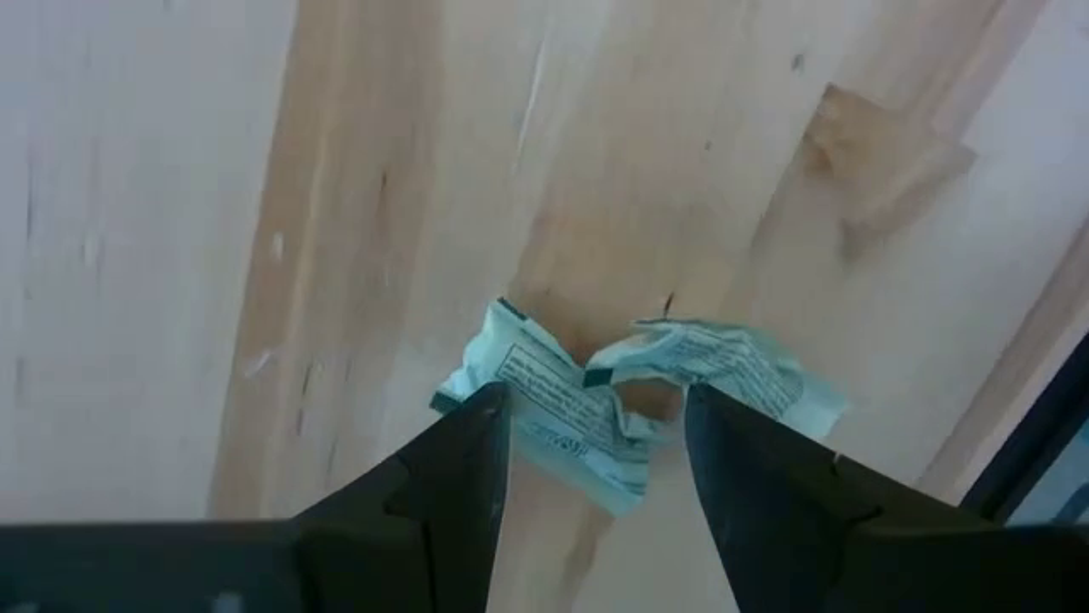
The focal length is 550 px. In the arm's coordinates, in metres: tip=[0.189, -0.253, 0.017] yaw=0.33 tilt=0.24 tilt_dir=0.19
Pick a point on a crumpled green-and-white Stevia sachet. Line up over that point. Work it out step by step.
Crumpled green-and-white Stevia sachet: at (548, 390)
Where the gripper would land: (599, 407)
Offset right in the picture ≈ -0.010 m
Offset up in the picture ≈ 0.005 m
Picture right, in the arm's axes = (cos(yaw), sin(yaw)) = (cos(0.33), sin(0.33)) = (0.946, 0.324)
Picture up, in the arm's axes = (-sin(yaw), cos(yaw)) = (-0.324, 0.946)
Move = offset right · picture right + offset up · picture up = -0.010 · (0.946, 0.324) + 0.005 · (-0.324, 0.946) = (-0.011, 0.001) m
New position = tip + move = (0.189, -0.253) + (-0.011, 0.001) = (0.178, -0.252) m
Length of the move = √((-0.011)² + 0.001²) = 0.011 m
Lined up before the move (within 0.02 m)? 0.011 < 0.02, so yes
